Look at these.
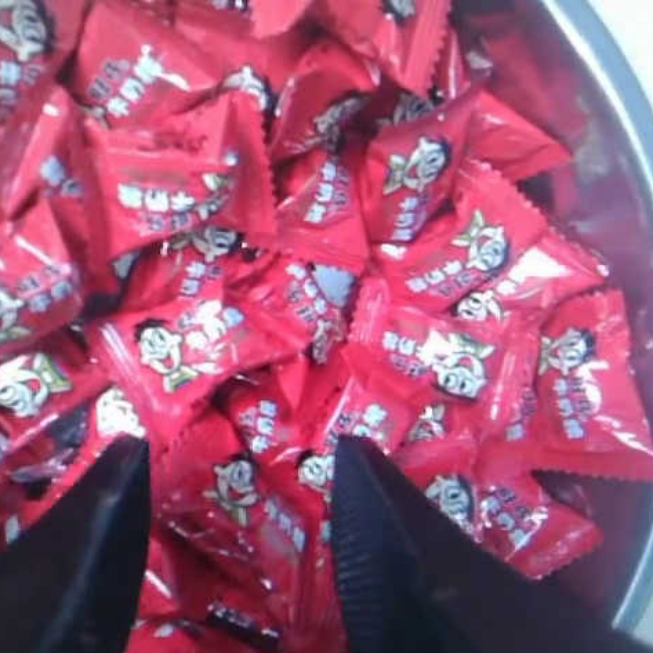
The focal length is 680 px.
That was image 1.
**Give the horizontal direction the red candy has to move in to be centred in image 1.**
Left

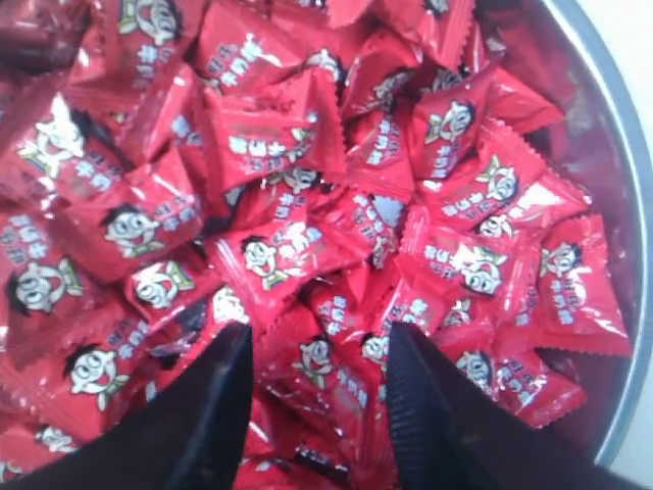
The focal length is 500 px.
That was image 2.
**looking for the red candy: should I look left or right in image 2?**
Right

